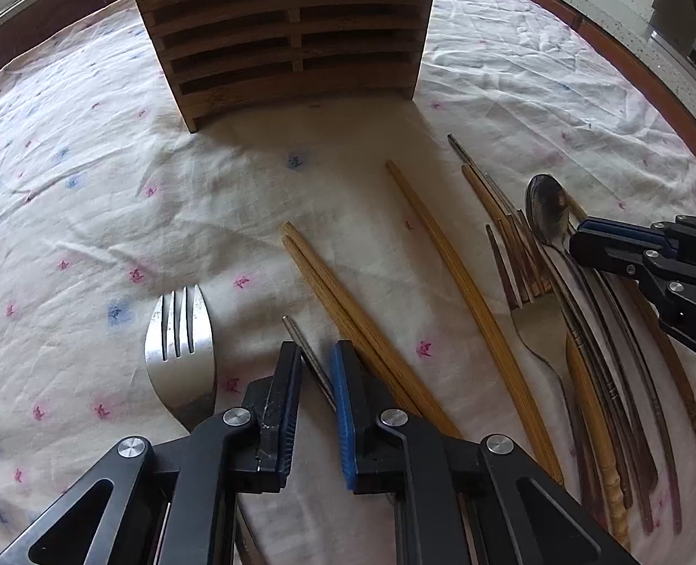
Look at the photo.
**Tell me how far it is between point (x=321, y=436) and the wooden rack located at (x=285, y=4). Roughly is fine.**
That's roughly 18 cm.

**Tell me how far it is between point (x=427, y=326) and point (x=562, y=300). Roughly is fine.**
That's roughly 7 cm.

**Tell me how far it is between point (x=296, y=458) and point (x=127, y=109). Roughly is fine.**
That's roughly 23 cm.

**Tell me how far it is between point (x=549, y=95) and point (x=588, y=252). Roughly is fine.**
That's roughly 15 cm.

